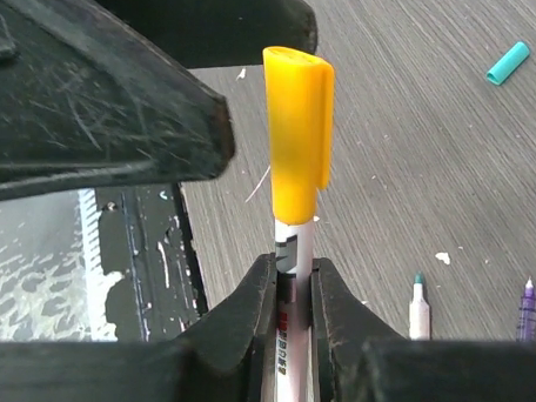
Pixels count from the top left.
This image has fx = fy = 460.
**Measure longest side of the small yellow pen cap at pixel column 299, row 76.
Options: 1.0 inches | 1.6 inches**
1.6 inches

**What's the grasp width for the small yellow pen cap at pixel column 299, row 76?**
0.5 inches

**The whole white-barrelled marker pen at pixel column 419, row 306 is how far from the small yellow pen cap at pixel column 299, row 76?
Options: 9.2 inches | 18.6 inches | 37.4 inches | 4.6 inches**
9.2 inches

